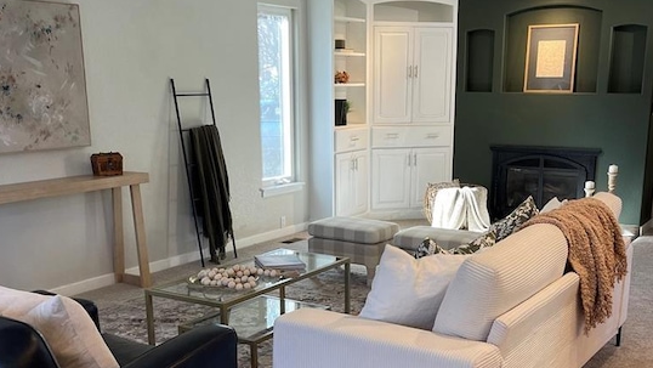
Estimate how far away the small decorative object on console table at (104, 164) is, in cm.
503.5
